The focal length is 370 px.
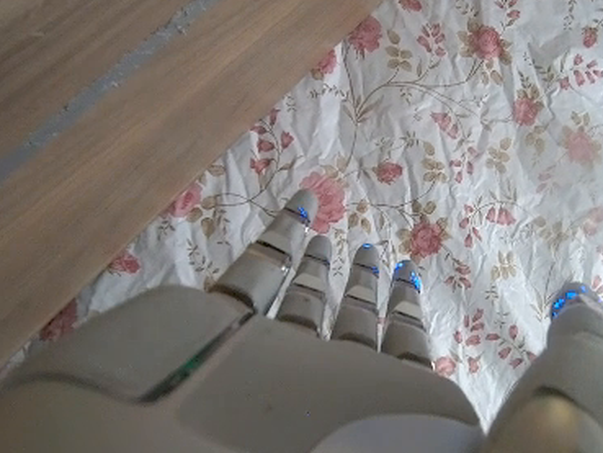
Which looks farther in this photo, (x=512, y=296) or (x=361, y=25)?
(x=361, y=25)

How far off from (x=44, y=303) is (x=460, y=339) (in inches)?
21.42

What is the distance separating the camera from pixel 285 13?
0.429 metres

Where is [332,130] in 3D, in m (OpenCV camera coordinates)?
(0.054, -0.138, 0.591)

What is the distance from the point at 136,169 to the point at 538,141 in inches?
23.22

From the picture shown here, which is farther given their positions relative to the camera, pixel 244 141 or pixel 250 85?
pixel 244 141

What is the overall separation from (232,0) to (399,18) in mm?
365

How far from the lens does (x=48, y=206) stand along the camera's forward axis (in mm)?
373

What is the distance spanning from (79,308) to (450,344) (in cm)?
51.8

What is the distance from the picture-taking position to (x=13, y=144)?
30.0 centimetres

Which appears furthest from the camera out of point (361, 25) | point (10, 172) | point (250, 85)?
point (361, 25)

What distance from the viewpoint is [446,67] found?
0.590 m

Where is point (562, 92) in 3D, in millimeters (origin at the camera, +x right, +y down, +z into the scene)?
(451, -220, 562)

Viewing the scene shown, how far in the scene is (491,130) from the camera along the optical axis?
0.581m

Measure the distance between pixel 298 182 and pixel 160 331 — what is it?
1.672 ft

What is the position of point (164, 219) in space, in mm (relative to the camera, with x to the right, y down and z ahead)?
(-175, -5, 562)

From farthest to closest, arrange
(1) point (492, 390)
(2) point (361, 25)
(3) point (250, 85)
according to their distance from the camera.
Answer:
(2) point (361, 25)
(1) point (492, 390)
(3) point (250, 85)

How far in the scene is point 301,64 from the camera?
55.4 cm

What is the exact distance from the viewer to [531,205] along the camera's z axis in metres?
0.567

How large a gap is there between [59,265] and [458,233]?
50.8 centimetres

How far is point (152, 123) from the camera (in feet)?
1.300

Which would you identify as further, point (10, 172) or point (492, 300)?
point (492, 300)

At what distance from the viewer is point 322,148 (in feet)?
1.917
